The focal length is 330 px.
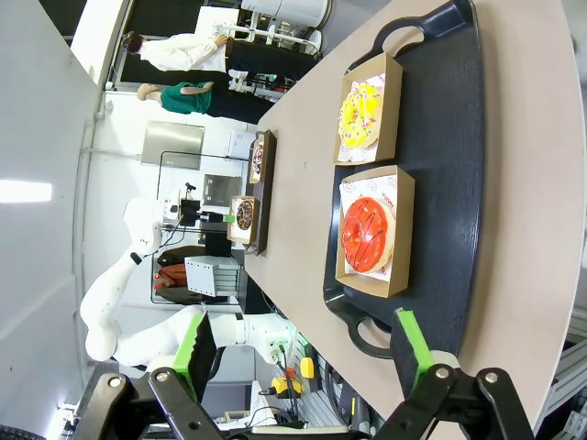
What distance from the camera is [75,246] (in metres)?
3.644

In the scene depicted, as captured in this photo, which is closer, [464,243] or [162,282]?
[464,243]

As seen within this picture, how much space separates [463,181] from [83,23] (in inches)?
193.36

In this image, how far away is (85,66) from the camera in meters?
3.402

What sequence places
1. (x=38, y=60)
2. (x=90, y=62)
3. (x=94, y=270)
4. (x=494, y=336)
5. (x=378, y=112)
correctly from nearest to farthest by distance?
(x=494, y=336) < (x=378, y=112) < (x=38, y=60) < (x=90, y=62) < (x=94, y=270)

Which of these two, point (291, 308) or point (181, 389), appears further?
point (291, 308)

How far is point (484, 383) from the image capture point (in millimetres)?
81

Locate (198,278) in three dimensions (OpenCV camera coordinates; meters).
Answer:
(-0.677, 0.356, 2.271)

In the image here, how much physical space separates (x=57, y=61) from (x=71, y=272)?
253.3 cm

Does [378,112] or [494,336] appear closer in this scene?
[494,336]

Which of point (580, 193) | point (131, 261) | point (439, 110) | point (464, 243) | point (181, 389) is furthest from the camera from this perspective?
point (131, 261)

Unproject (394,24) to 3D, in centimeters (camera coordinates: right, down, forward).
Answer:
(12.7, -25.7, 35.3)

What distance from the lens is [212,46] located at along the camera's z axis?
210.7cm

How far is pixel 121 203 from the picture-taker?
404.6 centimetres

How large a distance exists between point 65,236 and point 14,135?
1.675 m

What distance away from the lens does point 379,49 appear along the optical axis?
1.341ft

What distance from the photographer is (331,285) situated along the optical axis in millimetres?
512

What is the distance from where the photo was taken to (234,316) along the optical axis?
1143mm

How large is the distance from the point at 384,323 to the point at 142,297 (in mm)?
4523

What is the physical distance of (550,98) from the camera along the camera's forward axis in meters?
0.198

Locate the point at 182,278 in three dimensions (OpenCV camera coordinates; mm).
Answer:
(-1469, 659, 4157)

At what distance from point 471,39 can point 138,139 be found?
4532mm

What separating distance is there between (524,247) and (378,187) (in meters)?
0.189
